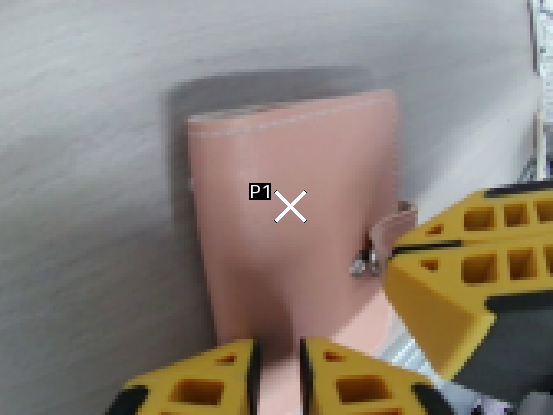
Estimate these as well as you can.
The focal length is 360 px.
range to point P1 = 8.5 centimetres
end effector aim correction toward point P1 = right: 0.3 centimetres, then up: 4.0 centimetres
